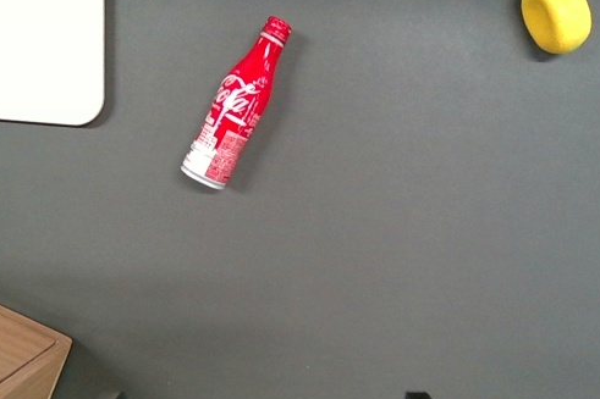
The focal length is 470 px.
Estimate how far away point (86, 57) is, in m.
0.53
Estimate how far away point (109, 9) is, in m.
0.52
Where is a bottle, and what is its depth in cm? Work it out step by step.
Pixel: (240, 101)
Endpoints: (200, 180), (280, 20)
Size in pixels = sqrt((280 - 200)^2 + (180 - 20)^2) = 179 px
True size ≈ 18.5 cm
Depth = focal length * true size / size in pixels = 470 * 18.5 / 179 = 48.6 cm
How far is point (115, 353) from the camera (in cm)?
59.4
